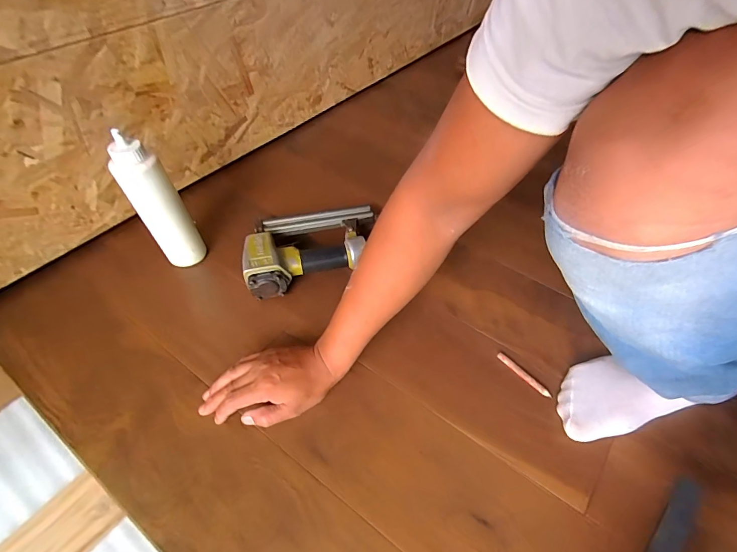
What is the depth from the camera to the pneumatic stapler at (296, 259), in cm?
60.7
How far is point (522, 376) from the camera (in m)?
0.508
